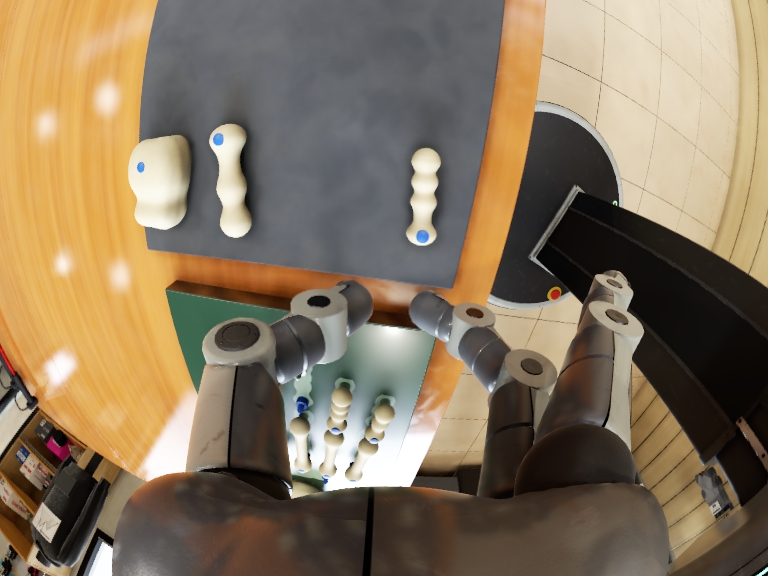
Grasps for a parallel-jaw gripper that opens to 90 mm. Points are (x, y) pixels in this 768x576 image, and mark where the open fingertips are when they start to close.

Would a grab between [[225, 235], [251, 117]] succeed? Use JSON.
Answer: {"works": true}

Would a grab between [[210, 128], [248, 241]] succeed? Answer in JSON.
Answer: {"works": true}

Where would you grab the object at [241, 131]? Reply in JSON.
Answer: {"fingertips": [[214, 183], [261, 177]]}

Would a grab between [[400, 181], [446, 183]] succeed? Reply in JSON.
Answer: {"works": true}

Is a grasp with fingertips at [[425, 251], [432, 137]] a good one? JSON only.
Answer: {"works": true}

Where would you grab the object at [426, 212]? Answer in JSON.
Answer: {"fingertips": [[392, 193], [451, 198]]}

